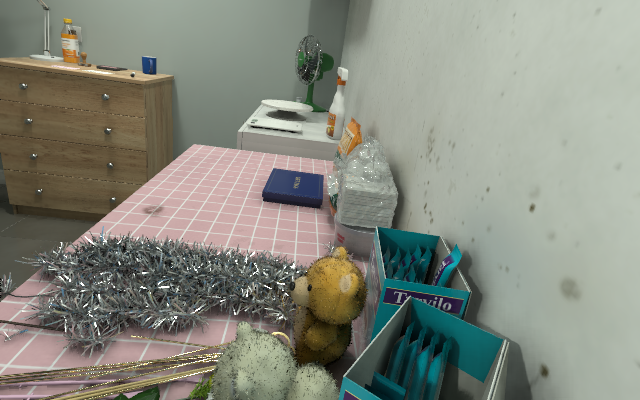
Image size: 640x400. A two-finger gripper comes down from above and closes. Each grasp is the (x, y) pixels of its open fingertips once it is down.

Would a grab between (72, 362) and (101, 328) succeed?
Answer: Yes

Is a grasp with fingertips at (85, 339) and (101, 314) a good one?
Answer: No

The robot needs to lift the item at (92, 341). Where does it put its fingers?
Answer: [[79, 360], [99, 330]]

